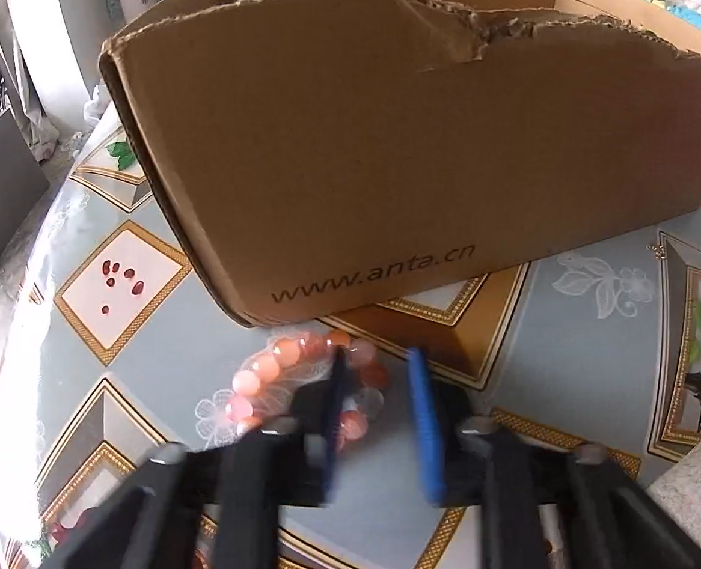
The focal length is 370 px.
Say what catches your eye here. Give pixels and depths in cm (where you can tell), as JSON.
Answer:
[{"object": "bead bracelet", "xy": [282, 372]}, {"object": "patterned table", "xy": [528, 366], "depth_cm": 12.4}, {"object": "cardboard box", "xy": [426, 137], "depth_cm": 8.5}]

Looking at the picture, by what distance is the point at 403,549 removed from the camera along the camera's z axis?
92 mm

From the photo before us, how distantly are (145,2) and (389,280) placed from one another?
202.7cm

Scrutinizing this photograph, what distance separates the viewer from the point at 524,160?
3.90 inches

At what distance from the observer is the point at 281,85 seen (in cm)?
6.5

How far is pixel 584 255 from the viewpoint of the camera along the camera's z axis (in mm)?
152

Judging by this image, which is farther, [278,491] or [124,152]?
[124,152]

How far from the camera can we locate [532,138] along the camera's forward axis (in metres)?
0.092

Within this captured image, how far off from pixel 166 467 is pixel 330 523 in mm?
58

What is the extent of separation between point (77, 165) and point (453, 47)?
1.023 ft

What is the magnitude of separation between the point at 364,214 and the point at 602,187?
100 millimetres

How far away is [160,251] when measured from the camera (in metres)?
0.170

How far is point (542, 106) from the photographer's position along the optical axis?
0.083 m

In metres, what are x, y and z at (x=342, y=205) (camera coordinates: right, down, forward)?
(-0.002, -0.021, 0.099)

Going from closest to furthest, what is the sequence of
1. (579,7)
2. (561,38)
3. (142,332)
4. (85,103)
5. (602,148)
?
1. (561,38)
2. (602,148)
3. (142,332)
4. (579,7)
5. (85,103)

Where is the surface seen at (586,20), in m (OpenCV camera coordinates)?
(0.058, -0.066, 0.061)

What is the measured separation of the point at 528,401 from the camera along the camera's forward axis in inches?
4.58

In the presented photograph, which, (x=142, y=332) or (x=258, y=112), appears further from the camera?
(x=142, y=332)
